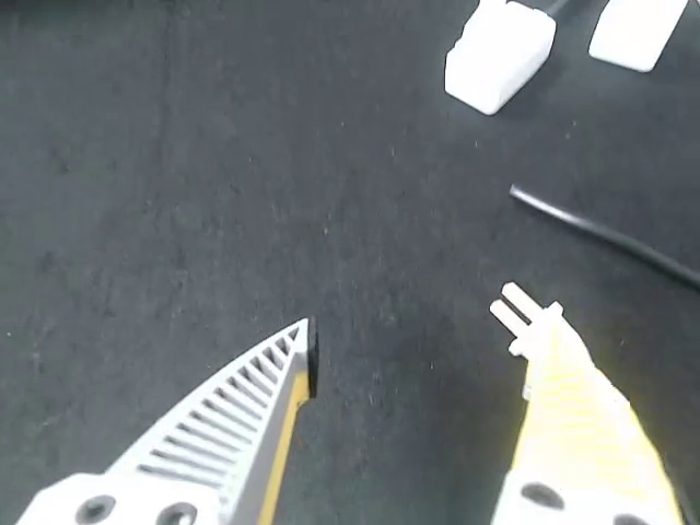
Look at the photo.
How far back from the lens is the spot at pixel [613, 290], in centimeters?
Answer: It's roughly 18.8 centimeters from the lens.
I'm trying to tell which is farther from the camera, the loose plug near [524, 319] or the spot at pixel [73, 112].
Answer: I'd go with the spot at pixel [73, 112].
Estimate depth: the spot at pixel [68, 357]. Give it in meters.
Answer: Looks like 0.206 meters.
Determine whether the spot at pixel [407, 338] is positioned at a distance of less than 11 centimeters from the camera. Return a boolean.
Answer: False
